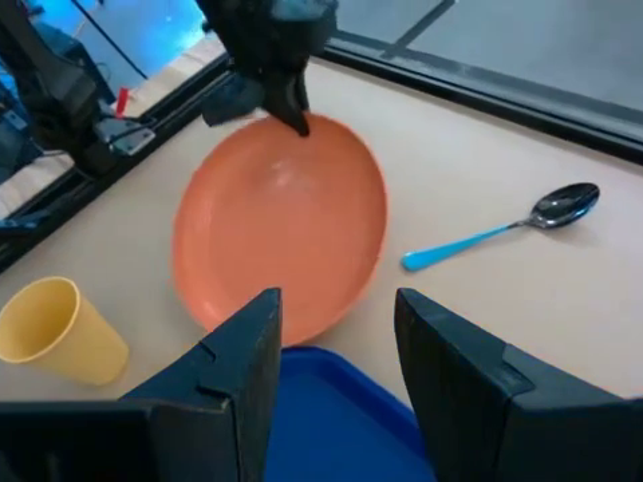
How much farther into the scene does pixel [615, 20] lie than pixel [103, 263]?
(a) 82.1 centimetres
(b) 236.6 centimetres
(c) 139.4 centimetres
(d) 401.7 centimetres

c

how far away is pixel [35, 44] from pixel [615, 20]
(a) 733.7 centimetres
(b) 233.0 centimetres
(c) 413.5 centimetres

b

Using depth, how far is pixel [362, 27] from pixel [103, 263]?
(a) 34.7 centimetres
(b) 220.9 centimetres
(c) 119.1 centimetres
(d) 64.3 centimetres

b

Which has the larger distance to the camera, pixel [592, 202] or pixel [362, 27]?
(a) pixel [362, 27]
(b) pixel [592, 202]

a

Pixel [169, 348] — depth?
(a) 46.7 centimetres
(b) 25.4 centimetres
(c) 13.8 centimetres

a

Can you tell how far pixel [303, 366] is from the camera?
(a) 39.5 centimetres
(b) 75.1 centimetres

a

